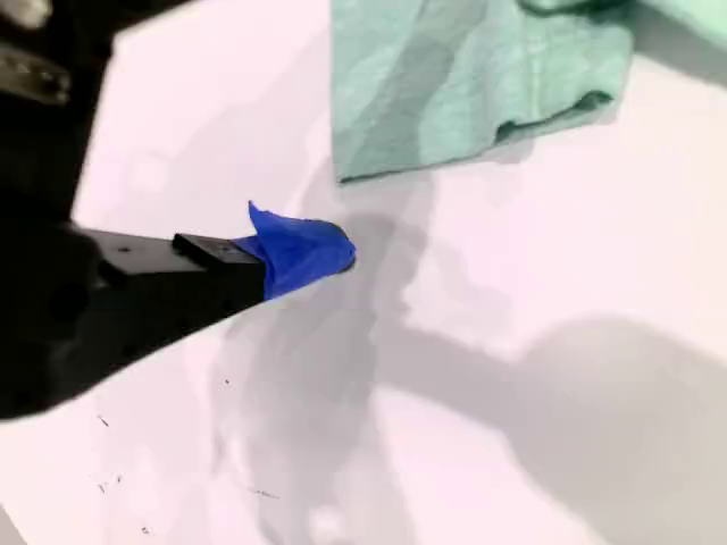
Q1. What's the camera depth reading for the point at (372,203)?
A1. 10.9 cm

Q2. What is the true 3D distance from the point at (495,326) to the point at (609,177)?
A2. 3.4 cm

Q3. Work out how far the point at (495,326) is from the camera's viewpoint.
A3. 9.0 cm

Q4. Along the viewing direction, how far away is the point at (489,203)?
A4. 9.2 cm

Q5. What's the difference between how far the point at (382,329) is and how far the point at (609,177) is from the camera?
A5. 2.7 cm

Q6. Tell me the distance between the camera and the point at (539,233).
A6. 8.6 cm

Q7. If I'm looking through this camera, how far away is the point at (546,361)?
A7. 8.4 cm

